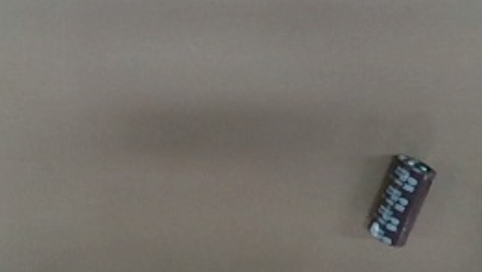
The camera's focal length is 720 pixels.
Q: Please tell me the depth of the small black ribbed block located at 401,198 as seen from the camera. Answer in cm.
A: I'd estimate 51.4 cm.
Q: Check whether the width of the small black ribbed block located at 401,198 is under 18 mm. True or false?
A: False.
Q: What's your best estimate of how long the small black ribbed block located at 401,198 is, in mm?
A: Approximately 64 mm.
